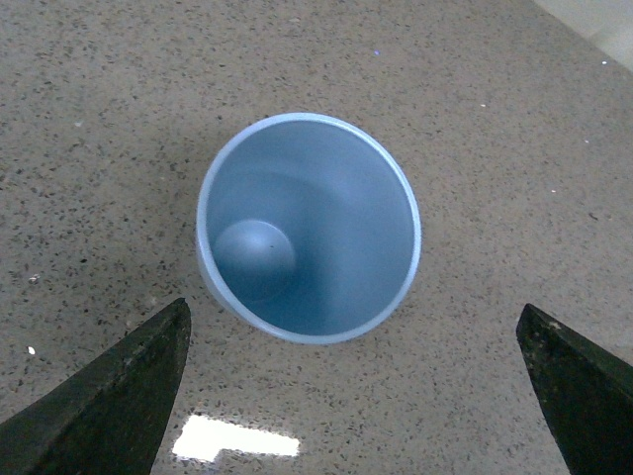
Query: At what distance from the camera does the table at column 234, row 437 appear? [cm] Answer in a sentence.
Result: The z-distance from the camera to the table at column 234, row 437 is 20.1 centimeters.
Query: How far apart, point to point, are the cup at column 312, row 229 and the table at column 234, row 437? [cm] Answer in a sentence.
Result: The cup at column 312, row 229 and the table at column 234, row 437 sit about 11.4 centimeters from each other.
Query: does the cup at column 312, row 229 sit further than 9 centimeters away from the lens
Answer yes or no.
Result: yes
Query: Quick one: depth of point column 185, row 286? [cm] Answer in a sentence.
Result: Point column 185, row 286 has a depth from the camera of 20.7 centimeters.
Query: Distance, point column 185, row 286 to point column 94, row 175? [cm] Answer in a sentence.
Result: Point column 185, row 286 and point column 94, row 175 are 7.3 centimeters apart.
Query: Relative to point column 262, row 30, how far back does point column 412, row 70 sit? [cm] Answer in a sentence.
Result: In this image, point column 412, row 70 is behind point column 262, row 30 by roughly 4.2 centimeters.
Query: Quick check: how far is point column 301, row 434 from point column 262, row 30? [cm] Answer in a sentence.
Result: In the real scene, point column 301, row 434 and point column 262, row 30 are separated by 24.8 centimeters, point to point.
